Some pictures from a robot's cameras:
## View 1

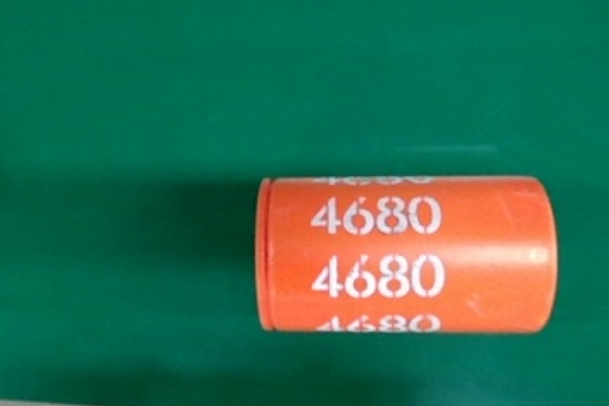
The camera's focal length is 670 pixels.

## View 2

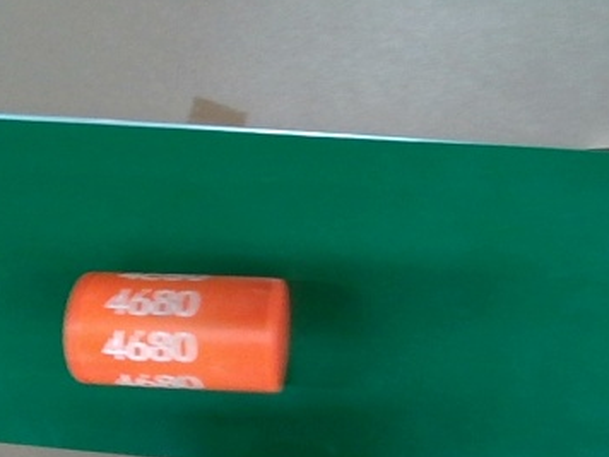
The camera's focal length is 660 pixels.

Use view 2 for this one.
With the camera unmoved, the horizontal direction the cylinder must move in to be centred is right.
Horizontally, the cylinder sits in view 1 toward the right.
